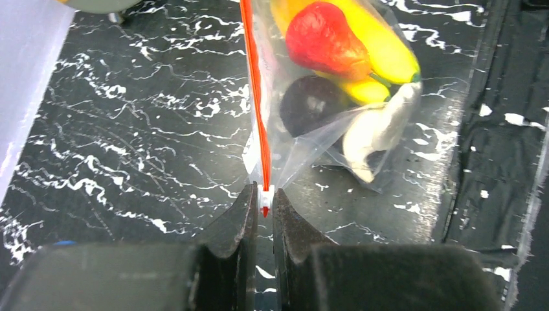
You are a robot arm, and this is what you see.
- lens-to-point (176,61) distance: 18 inches
- lens-to-point (425,181) distance: 13 inches
- lens-to-point (153,108) distance: 18 inches
